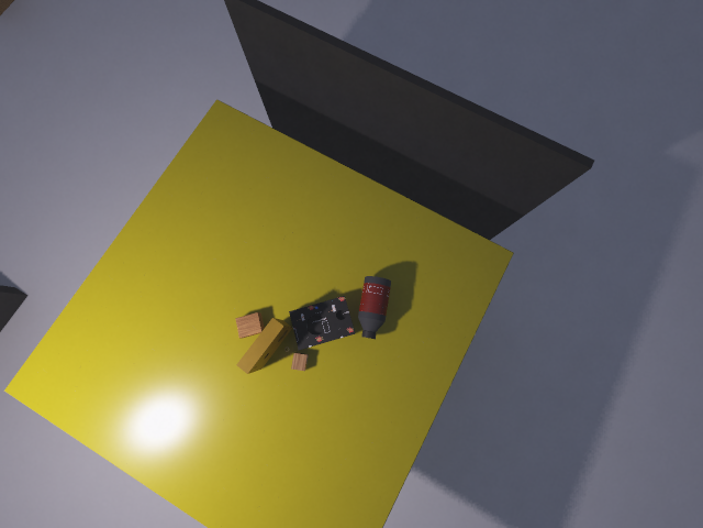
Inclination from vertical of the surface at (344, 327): 90°
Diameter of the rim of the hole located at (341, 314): 2.2 cm
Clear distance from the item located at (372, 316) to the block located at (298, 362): 12.3 cm
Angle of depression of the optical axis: 78°
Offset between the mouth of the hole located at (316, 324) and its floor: 0.9 cm
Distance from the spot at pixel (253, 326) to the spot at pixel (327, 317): 16.3 cm
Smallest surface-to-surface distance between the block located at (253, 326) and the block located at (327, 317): 6.7 cm
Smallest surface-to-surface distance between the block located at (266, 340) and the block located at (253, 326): 1.6 cm
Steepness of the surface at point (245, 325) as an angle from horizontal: 0°
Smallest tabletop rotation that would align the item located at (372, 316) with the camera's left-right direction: 80°
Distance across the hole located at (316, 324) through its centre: 4.2 cm
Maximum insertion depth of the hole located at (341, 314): 1.0 cm
